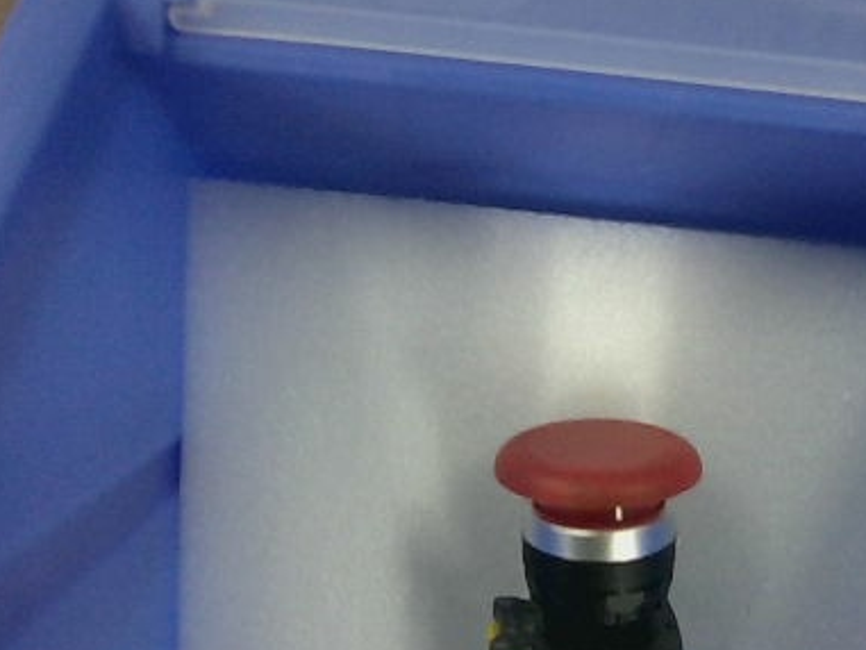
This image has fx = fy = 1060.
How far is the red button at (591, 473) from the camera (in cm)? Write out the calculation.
Real size ≈ 3.8 cm
Edge pixels: (496, 473), (701, 473)
Apparent size = 701 - 496 = 205 px
Depth = focal length * real size / apparent size = 1060 * 3.8 / 205 = 19.6 cm
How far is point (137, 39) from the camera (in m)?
0.17
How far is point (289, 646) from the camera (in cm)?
22.3
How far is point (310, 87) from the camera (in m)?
0.17
